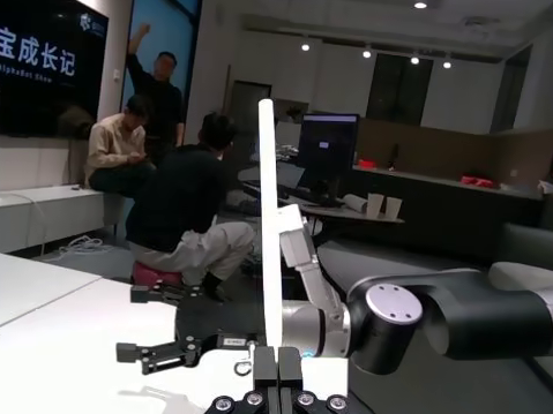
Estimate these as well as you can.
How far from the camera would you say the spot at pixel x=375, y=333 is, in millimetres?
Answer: approx. 456 mm
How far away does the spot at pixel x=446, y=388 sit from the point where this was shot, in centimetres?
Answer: approx. 210.0 cm
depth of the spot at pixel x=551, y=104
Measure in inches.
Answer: approx. 192.7 in
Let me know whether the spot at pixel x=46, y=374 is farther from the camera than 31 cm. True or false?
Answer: true
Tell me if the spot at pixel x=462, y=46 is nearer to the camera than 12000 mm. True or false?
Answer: true
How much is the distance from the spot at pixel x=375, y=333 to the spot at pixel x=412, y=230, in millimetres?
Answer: approx. 4344 mm
